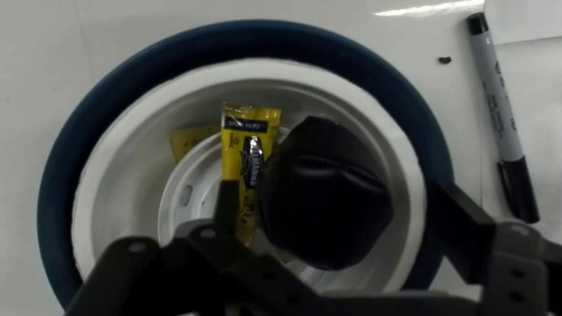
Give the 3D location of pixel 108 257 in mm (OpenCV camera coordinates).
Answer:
(-43, 25, 105)

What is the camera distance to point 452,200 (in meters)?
0.145

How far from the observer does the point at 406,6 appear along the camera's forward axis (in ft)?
0.709

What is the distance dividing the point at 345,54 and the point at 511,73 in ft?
0.442

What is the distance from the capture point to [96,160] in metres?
0.159

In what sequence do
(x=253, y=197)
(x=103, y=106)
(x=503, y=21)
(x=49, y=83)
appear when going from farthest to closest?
(x=503, y=21) → (x=49, y=83) → (x=253, y=197) → (x=103, y=106)

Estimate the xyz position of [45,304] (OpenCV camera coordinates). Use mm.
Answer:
(-138, 85, 243)

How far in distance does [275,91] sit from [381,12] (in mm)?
87

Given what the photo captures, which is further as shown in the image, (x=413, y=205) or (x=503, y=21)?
(x=503, y=21)

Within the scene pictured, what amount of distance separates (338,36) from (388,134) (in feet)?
0.143

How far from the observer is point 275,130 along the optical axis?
0.176 m

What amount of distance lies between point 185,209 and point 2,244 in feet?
0.357

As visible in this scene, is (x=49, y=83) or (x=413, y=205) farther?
(x=49, y=83)

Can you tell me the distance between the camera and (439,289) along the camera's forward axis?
0.279 metres

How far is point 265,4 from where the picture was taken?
0.672 feet

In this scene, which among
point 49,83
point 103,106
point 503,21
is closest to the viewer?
point 103,106

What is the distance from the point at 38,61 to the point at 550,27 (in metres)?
0.263

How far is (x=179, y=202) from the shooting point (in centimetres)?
20.5

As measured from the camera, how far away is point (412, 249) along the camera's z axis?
192 mm

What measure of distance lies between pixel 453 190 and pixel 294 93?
0.220ft

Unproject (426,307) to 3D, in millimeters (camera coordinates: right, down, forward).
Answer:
(31, 32, 95)

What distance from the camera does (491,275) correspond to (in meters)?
0.096

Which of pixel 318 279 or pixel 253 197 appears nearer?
pixel 253 197
